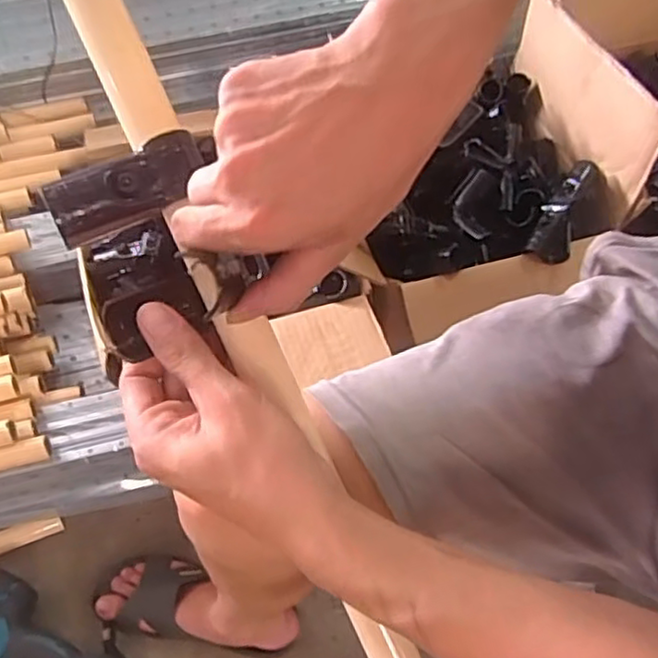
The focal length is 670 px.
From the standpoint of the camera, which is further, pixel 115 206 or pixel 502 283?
pixel 502 283

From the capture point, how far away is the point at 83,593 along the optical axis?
84.2 cm

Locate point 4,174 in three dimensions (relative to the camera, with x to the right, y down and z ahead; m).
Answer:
(-0.478, -0.224, 1.001)

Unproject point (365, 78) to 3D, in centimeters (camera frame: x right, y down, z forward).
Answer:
(1.5, -10.0, 28.0)

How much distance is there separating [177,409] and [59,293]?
2.401 feet

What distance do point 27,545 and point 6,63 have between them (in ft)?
2.323

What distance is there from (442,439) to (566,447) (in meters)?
0.080

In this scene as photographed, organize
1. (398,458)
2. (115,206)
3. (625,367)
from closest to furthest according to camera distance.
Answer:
(115,206), (398,458), (625,367)

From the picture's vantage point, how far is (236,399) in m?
0.302

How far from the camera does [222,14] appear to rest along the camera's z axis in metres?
1.109

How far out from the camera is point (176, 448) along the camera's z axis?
0.301 metres

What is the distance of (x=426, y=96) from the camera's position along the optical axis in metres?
0.288

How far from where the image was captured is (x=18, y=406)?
770mm

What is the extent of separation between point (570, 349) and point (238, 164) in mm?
247

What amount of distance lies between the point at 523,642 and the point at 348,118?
226mm

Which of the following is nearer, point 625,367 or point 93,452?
point 625,367

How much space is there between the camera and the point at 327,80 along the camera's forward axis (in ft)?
0.921

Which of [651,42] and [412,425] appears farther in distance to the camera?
[651,42]

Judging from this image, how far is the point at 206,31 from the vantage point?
1.096m

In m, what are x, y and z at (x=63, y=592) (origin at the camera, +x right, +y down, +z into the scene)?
(-0.346, 0.345, 0.837)

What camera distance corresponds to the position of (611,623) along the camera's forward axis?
0.903ft

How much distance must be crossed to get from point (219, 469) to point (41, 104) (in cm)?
97.9

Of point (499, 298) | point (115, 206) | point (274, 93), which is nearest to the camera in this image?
point (274, 93)
